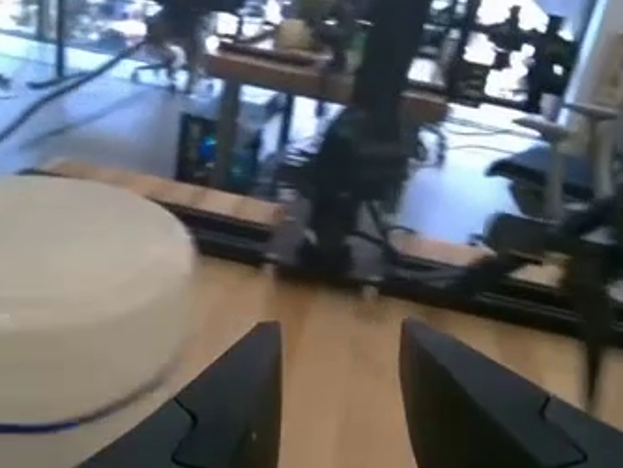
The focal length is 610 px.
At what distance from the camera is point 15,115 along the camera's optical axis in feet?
12.006

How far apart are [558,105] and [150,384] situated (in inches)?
79.53

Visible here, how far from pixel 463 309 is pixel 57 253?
0.520 m

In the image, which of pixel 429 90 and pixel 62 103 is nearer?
pixel 429 90

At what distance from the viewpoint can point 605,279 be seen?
1.047 feet

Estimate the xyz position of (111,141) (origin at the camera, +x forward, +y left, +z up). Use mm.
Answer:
(3492, 1172, 541)

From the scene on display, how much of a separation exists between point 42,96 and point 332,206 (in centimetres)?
397.5

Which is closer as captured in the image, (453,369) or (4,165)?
(453,369)

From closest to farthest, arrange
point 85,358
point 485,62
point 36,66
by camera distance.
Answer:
1. point 85,358
2. point 485,62
3. point 36,66

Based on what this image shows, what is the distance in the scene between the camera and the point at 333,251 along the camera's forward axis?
2.103 feet

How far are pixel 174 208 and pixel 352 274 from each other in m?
0.237

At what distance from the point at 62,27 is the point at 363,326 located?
4641 millimetres

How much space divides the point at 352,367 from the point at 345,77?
1.418m

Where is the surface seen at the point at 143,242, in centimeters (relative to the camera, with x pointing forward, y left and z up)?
(19.4, 5.5, -0.3)

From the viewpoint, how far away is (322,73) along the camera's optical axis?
183.1 cm

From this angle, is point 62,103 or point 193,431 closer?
point 193,431

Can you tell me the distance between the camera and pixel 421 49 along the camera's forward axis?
21.88 inches

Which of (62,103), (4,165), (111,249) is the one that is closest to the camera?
(111,249)

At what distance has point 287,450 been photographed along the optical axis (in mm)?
417

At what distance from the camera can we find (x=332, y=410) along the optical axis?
46.3cm

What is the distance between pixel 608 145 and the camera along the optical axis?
226.8 cm

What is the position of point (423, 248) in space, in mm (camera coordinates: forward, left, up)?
(752, -137, -17)

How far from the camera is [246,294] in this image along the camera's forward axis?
0.595m
